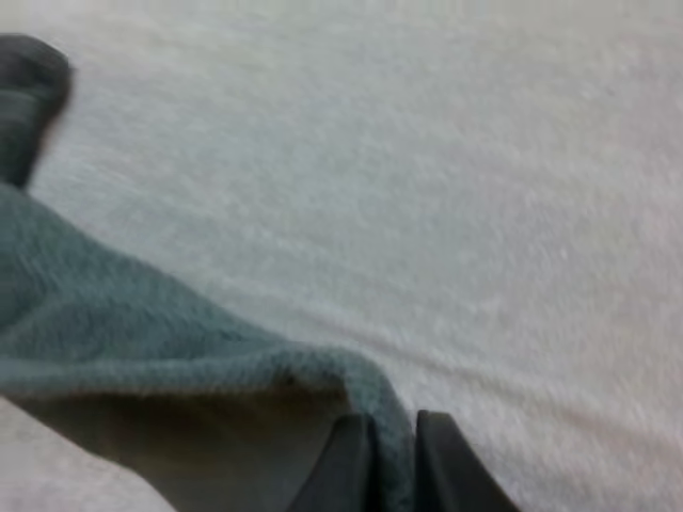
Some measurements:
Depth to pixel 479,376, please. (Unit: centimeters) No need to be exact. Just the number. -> 43
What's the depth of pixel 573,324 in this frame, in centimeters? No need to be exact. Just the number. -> 45
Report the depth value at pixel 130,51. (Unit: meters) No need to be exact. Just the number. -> 0.56
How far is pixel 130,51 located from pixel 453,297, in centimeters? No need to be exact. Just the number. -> 34
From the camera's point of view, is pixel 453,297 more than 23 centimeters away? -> Yes.
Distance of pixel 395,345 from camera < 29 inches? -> Yes.
